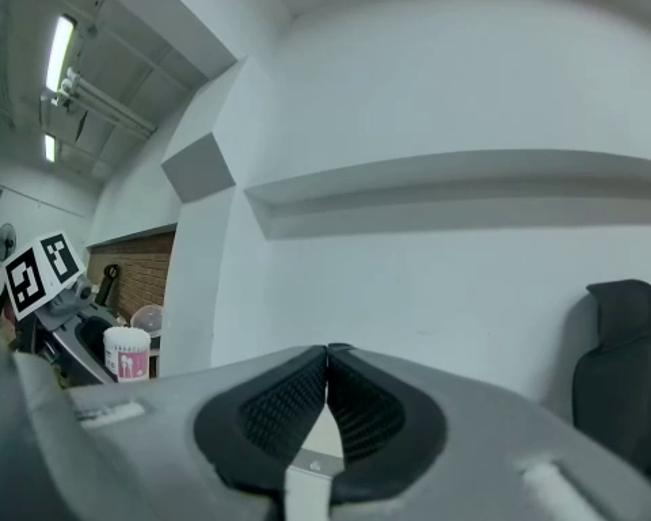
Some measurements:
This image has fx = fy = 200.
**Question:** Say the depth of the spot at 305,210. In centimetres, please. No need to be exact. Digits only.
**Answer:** 75

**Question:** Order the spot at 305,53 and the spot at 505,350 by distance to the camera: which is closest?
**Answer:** spot at 505,350

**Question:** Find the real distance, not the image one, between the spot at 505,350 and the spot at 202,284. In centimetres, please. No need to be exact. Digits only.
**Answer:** 94

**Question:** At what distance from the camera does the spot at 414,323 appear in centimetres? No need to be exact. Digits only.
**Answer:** 54

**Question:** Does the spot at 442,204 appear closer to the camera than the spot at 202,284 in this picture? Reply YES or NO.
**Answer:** YES

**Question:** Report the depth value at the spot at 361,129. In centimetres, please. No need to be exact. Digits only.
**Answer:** 52

